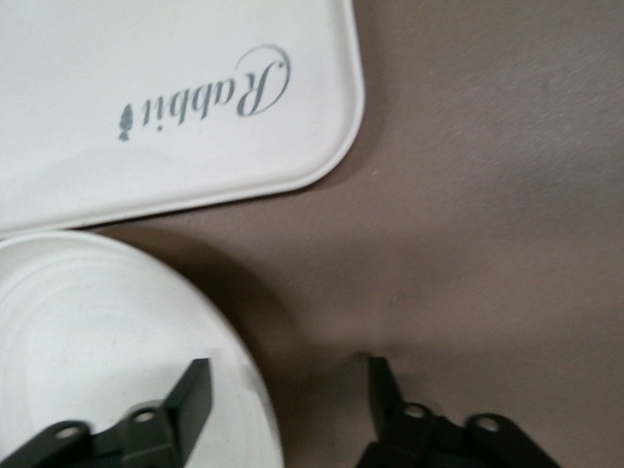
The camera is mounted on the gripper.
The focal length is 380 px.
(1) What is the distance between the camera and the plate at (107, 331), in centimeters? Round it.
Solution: ~17 centimeters.
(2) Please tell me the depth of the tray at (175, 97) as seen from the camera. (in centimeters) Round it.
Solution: ~16 centimeters.
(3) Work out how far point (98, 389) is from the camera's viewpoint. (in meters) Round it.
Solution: ~0.18 meters.
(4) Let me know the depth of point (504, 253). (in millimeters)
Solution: ~143 millimeters.
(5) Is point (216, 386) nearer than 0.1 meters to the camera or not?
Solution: No.
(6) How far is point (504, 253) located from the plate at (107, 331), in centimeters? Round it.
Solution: ~17 centimeters.
